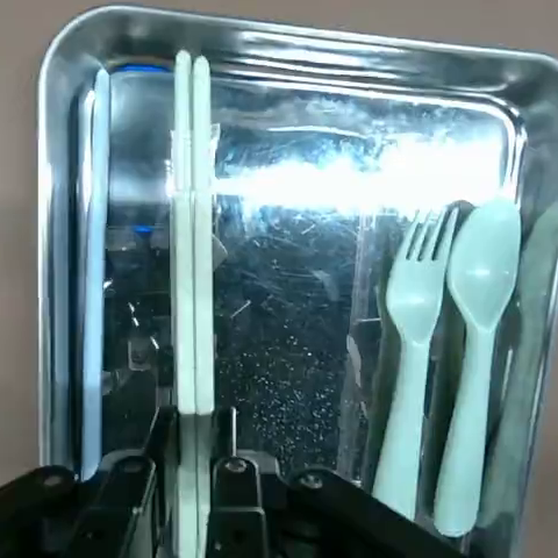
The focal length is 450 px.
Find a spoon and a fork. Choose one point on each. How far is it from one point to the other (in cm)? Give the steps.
Spoon: at (484, 260), depth: about 19.0 cm
Fork: at (414, 293), depth: about 19.0 cm
Difference across the image: about 3.3 cm
Depth difference = 19.0 - 19.0 = 0.0 cm
Straight-line distance = sqrt(difference across the image^2 + depth difference^2) = sqrt(3.3^2 + 0.0^2) = 3.3 cm
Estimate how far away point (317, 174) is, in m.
0.18
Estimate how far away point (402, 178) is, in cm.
18.9
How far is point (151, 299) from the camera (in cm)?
18.3
